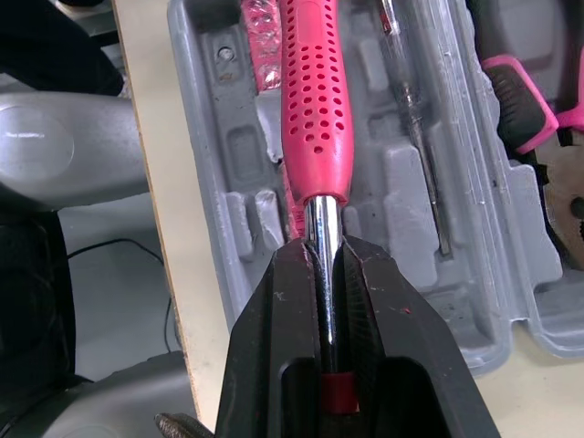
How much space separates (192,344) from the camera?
187 millimetres

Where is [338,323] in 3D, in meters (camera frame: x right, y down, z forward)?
(0.009, 0.024, 0.082)

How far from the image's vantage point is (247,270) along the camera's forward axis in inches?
6.61

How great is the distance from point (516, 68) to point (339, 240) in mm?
124

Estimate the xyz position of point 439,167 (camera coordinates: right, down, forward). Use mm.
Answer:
(61, -21, 154)

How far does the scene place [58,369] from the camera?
0.314 m

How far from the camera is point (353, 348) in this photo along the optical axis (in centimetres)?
7.3

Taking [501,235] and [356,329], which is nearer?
[356,329]

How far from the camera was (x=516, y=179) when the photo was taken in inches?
6.00

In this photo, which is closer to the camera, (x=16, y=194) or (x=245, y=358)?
(x=245, y=358)

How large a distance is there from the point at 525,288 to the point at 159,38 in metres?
0.215

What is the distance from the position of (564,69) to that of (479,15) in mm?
44

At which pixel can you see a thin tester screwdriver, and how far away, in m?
(414, 127), 0.159 m

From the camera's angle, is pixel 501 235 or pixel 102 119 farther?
pixel 102 119

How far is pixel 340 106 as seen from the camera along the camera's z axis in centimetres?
10.8

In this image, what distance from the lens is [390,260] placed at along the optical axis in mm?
76

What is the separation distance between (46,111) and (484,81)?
31.7 cm

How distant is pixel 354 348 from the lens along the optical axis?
0.238 ft
